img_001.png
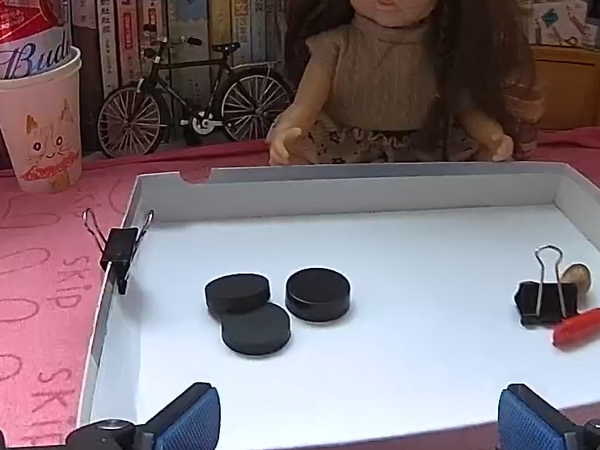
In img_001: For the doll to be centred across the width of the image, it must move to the left.
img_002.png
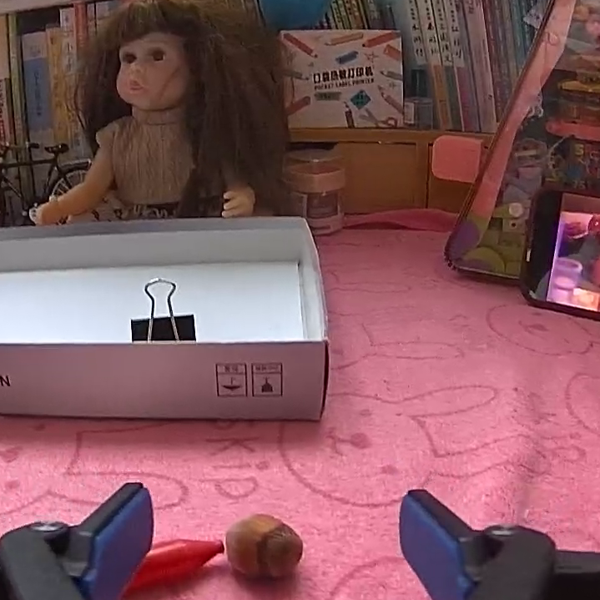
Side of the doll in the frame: left.
